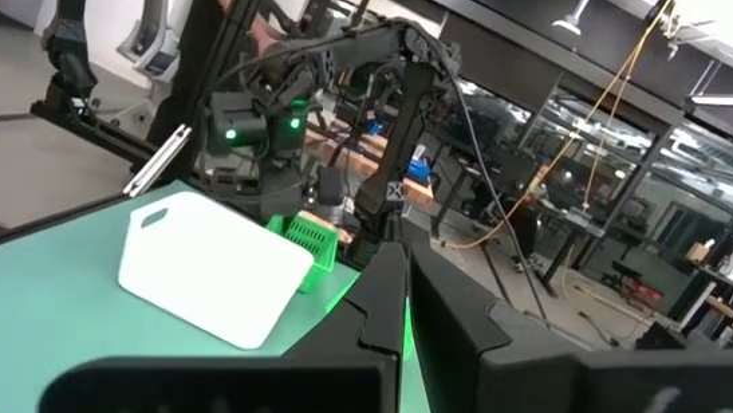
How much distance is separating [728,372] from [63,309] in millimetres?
509

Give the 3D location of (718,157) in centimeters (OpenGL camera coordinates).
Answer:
(307.5, 42.7, -371.5)

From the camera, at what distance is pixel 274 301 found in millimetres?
468

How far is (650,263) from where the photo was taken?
3.911 metres

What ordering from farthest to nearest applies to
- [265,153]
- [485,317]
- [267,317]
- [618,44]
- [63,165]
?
1. [618,44]
2. [63,165]
3. [265,153]
4. [267,317]
5. [485,317]

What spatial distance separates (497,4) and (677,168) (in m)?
2.157

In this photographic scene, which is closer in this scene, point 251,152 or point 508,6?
point 251,152

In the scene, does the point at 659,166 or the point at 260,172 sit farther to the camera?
the point at 659,166

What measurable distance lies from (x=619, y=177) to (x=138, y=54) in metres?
4.229

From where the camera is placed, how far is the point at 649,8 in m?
3.664

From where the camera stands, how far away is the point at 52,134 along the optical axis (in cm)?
255.5

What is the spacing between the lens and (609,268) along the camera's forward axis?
156.39 inches

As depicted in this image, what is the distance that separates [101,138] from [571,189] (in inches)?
153.03

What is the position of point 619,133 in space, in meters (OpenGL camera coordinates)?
(2.266, 0.654, -3.838)

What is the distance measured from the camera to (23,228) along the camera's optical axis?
499 mm

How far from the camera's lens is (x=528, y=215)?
3906 millimetres

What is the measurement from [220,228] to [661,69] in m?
4.362

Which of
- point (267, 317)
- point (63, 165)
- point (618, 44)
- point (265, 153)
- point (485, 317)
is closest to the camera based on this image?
point (485, 317)

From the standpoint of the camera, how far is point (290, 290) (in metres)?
0.522

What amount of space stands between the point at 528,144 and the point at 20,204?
3669 mm

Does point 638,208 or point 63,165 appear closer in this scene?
point 63,165

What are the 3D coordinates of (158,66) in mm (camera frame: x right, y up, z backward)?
(-1649, 1113, -3459)

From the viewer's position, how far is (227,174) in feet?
1.877
